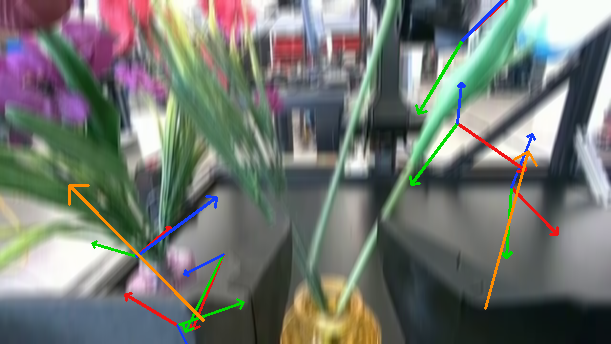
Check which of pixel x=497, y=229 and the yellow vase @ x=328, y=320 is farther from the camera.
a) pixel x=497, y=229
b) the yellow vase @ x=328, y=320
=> a
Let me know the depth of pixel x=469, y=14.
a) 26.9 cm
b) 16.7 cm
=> a
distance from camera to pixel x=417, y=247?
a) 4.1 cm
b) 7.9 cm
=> b
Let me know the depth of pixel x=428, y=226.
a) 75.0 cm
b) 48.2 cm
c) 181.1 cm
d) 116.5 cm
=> b
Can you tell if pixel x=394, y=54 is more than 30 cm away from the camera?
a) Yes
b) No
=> a
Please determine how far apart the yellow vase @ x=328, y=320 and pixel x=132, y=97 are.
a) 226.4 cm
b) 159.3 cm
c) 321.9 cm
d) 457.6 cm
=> d
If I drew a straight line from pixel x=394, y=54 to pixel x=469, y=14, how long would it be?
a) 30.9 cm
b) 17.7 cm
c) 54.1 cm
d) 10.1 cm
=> a
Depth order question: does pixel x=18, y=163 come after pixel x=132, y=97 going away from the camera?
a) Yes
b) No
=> b
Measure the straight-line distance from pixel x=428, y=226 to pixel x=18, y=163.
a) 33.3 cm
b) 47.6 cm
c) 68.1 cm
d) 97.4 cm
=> b
